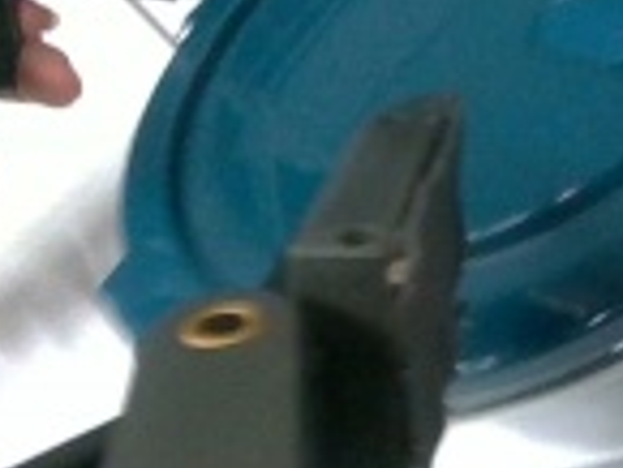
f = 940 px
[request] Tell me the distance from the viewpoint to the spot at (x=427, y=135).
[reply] About 8 centimeters.
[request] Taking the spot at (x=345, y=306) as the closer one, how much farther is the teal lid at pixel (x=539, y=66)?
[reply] Approximately 7 centimeters.
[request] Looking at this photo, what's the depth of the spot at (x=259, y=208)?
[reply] 17 centimeters or so.
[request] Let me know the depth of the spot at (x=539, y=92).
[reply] Around 14 centimeters.
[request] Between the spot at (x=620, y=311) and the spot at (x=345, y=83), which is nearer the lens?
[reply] The spot at (x=620, y=311) is in front.
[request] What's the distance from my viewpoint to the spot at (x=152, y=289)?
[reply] Approximately 16 centimeters.
